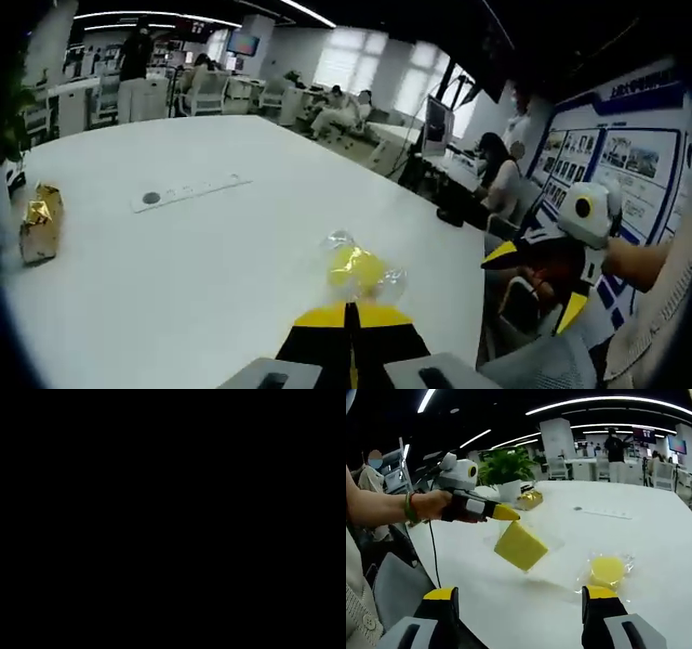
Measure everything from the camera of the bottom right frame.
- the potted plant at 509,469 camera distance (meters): 0.774
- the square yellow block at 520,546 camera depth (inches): 10.1
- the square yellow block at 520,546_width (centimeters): 8.4
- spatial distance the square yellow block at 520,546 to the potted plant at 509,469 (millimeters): 639
